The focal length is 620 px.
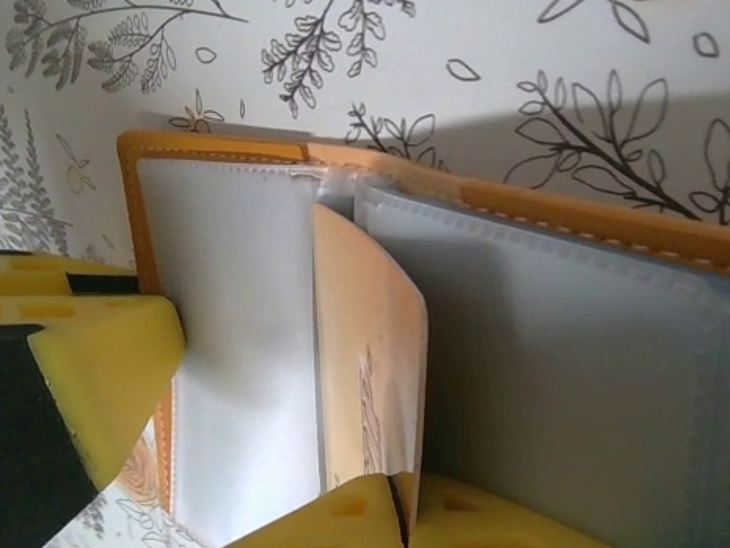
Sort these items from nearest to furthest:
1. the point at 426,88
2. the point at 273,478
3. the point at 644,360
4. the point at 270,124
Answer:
the point at 644,360 < the point at 426,88 < the point at 270,124 < the point at 273,478

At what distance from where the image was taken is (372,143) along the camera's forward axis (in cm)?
10.2

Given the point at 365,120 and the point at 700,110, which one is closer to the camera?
the point at 700,110

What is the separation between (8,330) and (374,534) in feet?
0.255

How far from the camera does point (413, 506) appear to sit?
0.076 meters

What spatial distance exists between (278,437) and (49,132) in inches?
4.54

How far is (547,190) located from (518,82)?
1.5 centimetres

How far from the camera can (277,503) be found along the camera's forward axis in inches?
5.67

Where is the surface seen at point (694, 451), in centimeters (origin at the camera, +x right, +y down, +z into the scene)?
(3.6, 1.9, 6.5)

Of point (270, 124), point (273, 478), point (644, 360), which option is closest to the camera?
point (644, 360)

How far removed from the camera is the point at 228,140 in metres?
0.126

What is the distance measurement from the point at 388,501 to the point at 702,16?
7.0cm

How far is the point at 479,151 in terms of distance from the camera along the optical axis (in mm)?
89

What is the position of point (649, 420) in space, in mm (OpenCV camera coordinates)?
(32, 17, 68)

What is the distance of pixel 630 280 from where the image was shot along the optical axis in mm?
67

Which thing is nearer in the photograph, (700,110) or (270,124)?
(700,110)

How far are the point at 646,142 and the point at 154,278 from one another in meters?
0.115

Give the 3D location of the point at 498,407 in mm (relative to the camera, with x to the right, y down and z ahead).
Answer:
(18, 18, 83)

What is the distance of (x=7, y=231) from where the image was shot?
0.228 meters

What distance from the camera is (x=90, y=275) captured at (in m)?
0.152

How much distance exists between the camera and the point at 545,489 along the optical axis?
7.9cm

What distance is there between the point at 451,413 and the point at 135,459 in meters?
0.149

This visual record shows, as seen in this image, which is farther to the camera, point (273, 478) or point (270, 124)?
point (273, 478)
